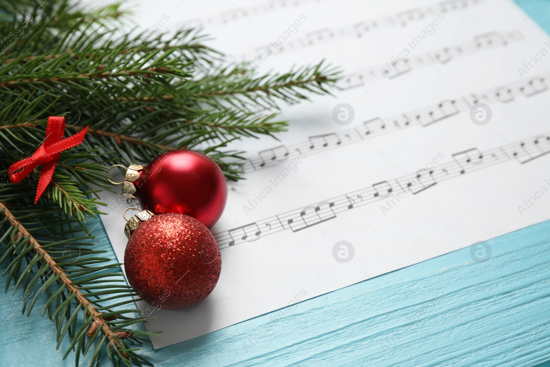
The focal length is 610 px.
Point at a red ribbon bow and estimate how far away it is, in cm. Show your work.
Position in the image: (46, 154)
Opposite edges: (16, 182), (87, 126)
Size in pixels = sqrt((87 - 16)^2 + (182 - 126)^2) = 90 px
True size: about 3.8 cm
Depth = focal length * true size / size in pixels = 610 * 3.8 / 90 = 25.8 cm
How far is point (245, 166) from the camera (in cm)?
33.2
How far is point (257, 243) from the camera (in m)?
0.300
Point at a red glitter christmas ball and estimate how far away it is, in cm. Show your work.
Position in the image: (173, 261)
Opposite edges: (135, 229), (209, 293)
Size in pixels = sqrt((209 - 135)^2 + (293 - 229)^2) = 98 px
True size: about 4.0 cm
Depth = focal length * true size / size in pixels = 610 * 4.0 / 98 = 24.9 cm
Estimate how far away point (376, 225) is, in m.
0.311
